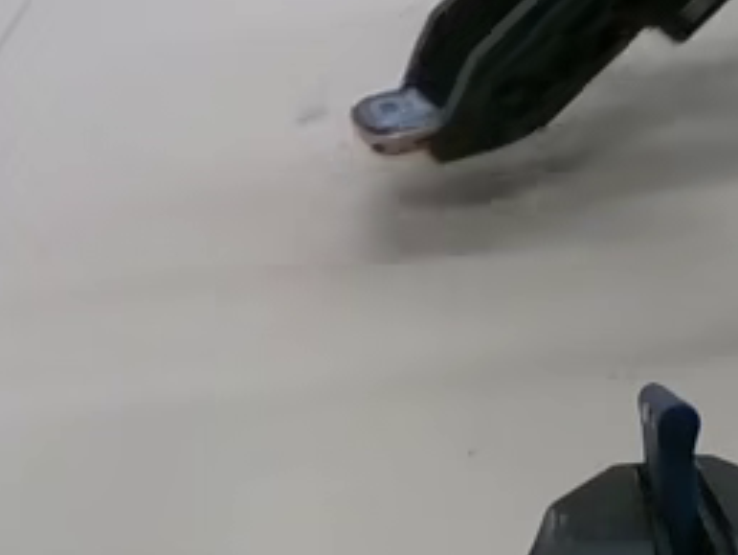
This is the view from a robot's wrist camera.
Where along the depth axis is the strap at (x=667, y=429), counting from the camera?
About 3.3 in from the camera.
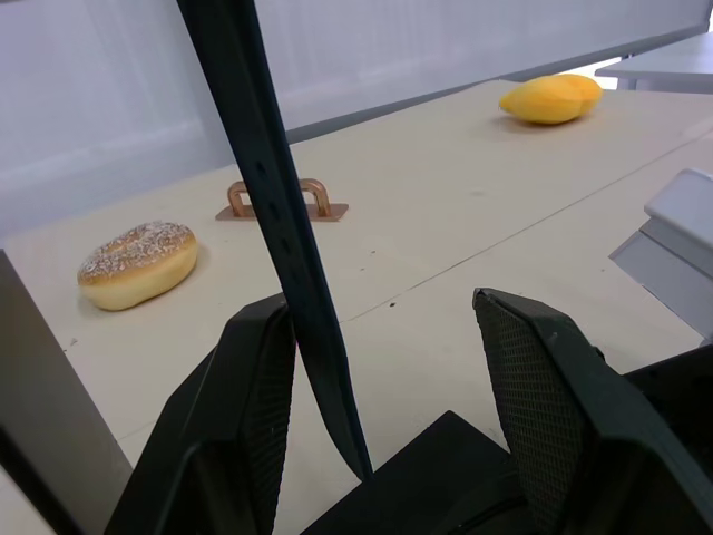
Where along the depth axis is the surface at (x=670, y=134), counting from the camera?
About 17.4 in from the camera.
